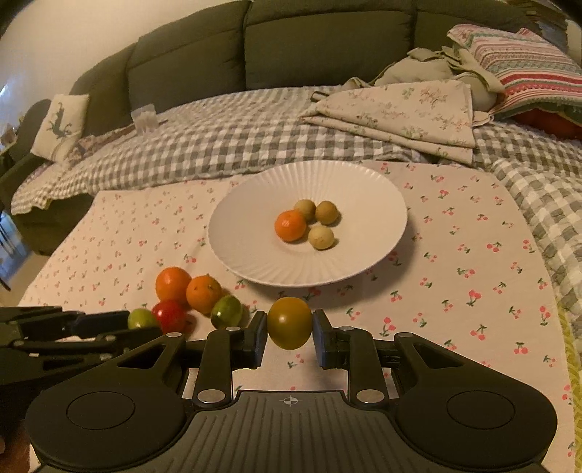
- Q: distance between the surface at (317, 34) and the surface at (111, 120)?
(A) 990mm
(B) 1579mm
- (A) 990mm
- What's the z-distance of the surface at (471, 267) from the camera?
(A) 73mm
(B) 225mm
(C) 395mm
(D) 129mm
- (B) 225mm
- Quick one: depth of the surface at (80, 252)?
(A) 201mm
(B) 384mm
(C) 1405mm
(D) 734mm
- (B) 384mm
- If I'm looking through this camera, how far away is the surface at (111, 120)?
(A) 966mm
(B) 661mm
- (A) 966mm
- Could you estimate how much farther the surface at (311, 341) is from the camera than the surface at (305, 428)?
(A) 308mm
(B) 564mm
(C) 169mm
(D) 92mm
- (C) 169mm
